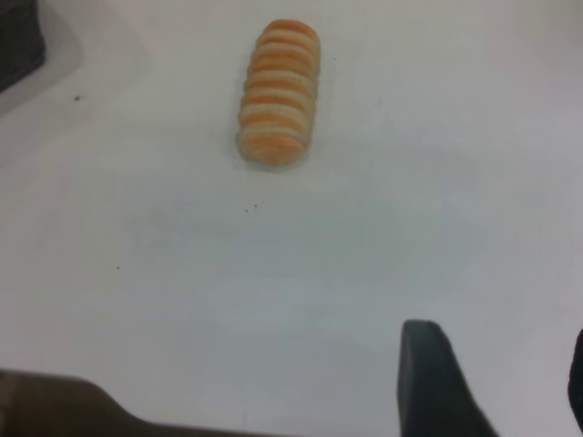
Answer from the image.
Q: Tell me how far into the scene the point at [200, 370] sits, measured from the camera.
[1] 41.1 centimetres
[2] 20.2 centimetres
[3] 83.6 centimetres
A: 1
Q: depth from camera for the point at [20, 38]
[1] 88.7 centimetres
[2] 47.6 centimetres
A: 2
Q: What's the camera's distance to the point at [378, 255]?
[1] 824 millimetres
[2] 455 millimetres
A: 2
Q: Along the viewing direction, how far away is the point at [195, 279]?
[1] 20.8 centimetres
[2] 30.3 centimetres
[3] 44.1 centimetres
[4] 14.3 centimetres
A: 3
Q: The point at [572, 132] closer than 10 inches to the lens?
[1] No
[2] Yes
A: 1
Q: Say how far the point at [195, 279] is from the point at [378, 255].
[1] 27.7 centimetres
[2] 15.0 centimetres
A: 2
